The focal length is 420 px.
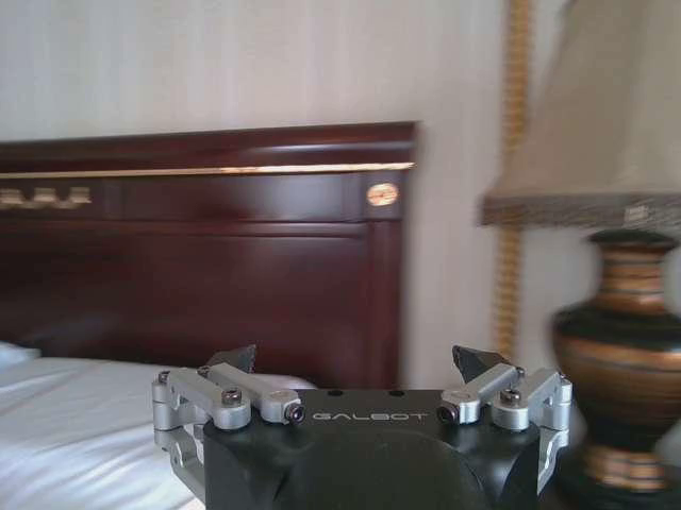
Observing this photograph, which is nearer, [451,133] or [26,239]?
[451,133]

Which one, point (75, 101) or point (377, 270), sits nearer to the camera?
point (377, 270)

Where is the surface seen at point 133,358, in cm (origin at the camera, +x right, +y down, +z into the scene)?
(-57.6, 28.7, 118.1)

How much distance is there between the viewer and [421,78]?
1058 mm

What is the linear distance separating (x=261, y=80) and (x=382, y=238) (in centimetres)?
57.6

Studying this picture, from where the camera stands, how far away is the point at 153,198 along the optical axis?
3.650 ft

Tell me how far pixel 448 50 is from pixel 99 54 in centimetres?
105.2

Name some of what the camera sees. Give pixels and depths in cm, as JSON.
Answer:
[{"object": "glossy dark headboard", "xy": [203, 256], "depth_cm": 110.0}]

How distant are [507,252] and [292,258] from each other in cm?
52.8

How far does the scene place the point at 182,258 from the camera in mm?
1114

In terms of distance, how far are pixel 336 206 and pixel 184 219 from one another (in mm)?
413

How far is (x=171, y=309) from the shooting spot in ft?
3.73

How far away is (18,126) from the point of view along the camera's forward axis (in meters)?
1.38

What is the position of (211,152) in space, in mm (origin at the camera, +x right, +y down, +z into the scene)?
(-312, -265, 1042)

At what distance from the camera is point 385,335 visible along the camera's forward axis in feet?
3.42

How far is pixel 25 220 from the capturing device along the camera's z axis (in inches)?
47.44

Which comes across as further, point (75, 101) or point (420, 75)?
point (75, 101)

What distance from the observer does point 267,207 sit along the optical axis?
3.428ft
